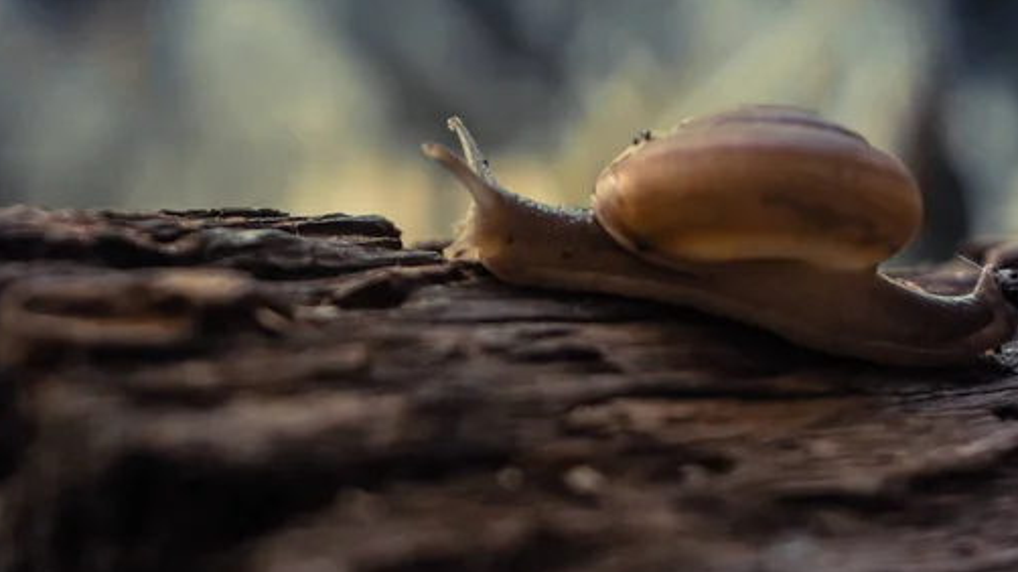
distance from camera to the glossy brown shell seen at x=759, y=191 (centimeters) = 11
